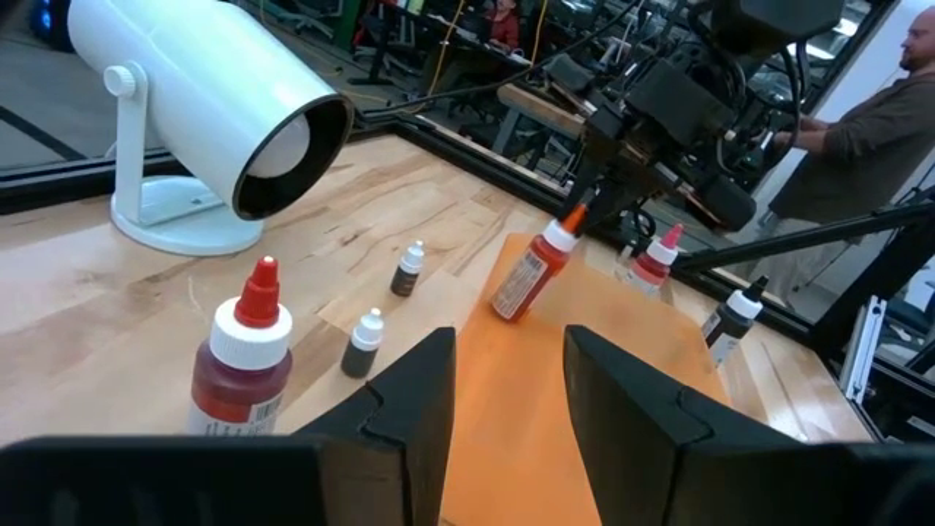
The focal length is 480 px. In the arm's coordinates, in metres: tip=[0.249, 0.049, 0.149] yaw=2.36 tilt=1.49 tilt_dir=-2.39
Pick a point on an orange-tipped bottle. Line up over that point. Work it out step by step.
Orange-tipped bottle: pixel (547, 254)
Going straight down, the gripper lands: below the image
Error right in the image ≈ 0.083 m
Error up in the image ≈ 0.268 m
Image right, in the arm's axes = (cos(yaw), sin(yaw)) = (cos(2.36), sin(2.36)) = (-0.710, 0.704)
Image up, in the arm's axes = (-sin(yaw), cos(yaw)) = (-0.704, -0.710)
Move = error right × image right + error up × image up = 0.083 × (-0.710, 0.704) + 0.268 × (-0.704, -0.710) = (-0.248, -0.132) m
Goal = tip + move = (0.249, 0.049) + (-0.248, -0.132) = (0.001, -0.083) m
Length of the move = √((-0.248)² + (-0.132)²) = 0.281 m
Already lined up (within 0.02 m)? 0.281 ≥ 0.02, so no
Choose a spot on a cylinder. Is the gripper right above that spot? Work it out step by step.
Cylinder: pixel (252, 119)
Going straight down, the gripper lands: below the image
Error right in the image ≈ -0.137 m
Error up in the image ≈ 0.192 m
Image right, in the arm's axes = (cos(yaw), sin(yaw)) = (cos(2.36), sin(2.36)) = (-0.710, 0.704)
Image up, in the arm's axes = (-sin(yaw), cos(yaw)) = (-0.704, -0.710)
Move = error right × image right + error up × image up = -0.137 × (-0.710, 0.704) + 0.192 × (-0.704, -0.710) = (-0.038, -0.233) m
Goal = tip + move = (0.249, 0.049) + (-0.038, -0.233) = (0.211, -0.184) m
Length of the move = √((-0.038)² + (-0.233)²) = 0.236 m
Lined up (within 0.02 m)? 0.236 ≥ 0.02, so no
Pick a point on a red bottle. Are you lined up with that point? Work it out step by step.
Red bottle: pixel (244, 357)
Going straight down, the gripper lands: below the image
Error right in the image ≈ -0.070 m
Error up in the image ≈ 0.048 m
Image right, in the arm's axes = (cos(yaw), sin(yaw)) = (cos(2.36), sin(2.36)) = (-0.710, 0.704)
Image up, in the arm's axes = (-sin(yaw), cos(yaw)) = (-0.704, -0.710)
Move = error right × image right + error up × image up = -0.070 × (-0.710, 0.704) + 0.048 × (-0.704, -0.710) = (0.016, -0.083) m
Goal = tip + move = (0.249, 0.049) + (0.016, -0.083) = (0.265, -0.034) m
Length of the move = √(0.016² + (-0.083)²) = 0.085 m
Lined up (within 0.02 m)? 0.085 ≥ 0.02, so no
